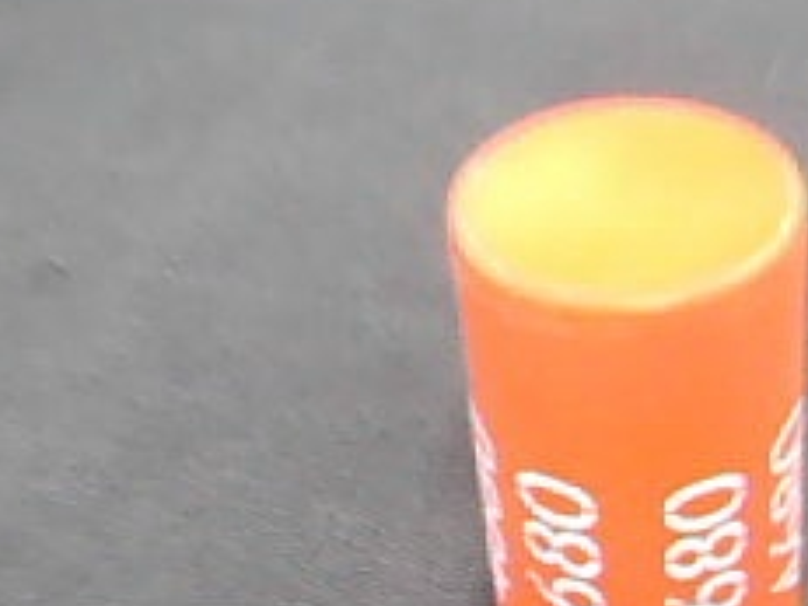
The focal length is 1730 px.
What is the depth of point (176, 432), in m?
0.284
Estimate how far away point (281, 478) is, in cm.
27.3
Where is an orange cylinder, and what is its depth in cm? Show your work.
Location: (631, 232)
Opposite edges: (473, 415), (802, 415)
Apparent span = 802 - 473 = 329 px
Physical span ~ 4.0 cm
Distance = focal length * physical span / apparent span = 1730 * 4.0 / 329 = 21.0 cm
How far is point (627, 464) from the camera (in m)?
0.200
